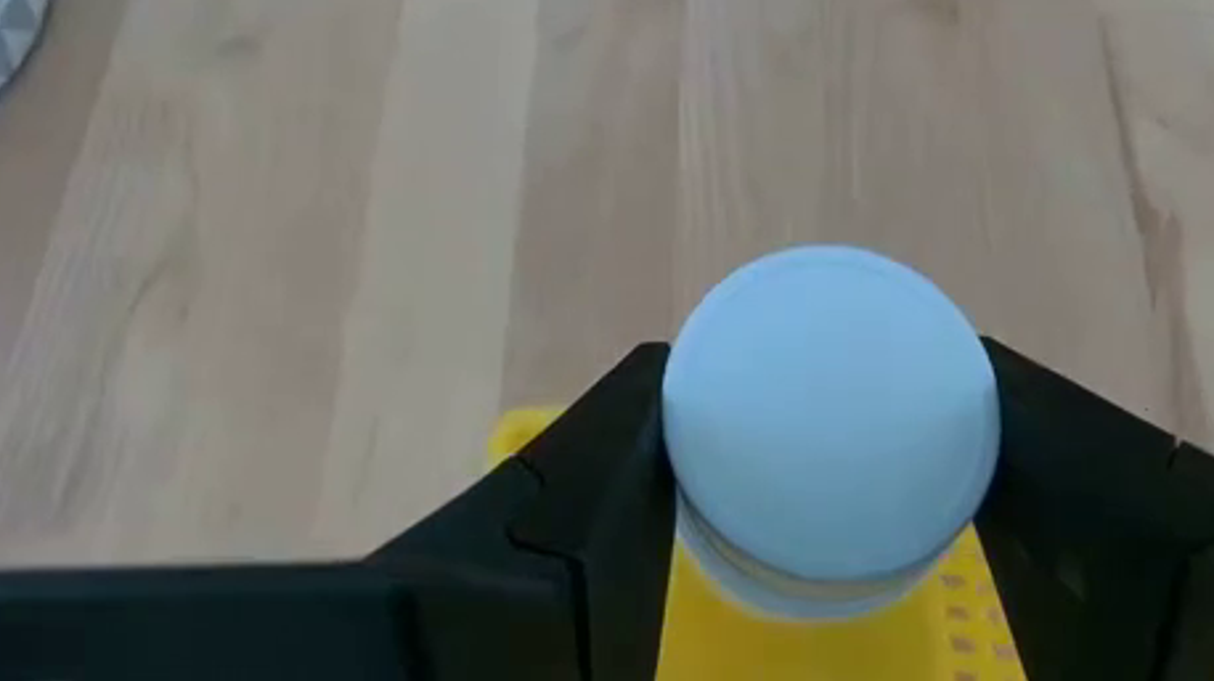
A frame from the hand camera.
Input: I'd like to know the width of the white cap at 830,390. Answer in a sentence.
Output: The white cap at 830,390 measures 34 millimeters across.
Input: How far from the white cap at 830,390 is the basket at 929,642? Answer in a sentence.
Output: The distance of the basket at 929,642 from the white cap at 830,390 is about 160 millimeters.
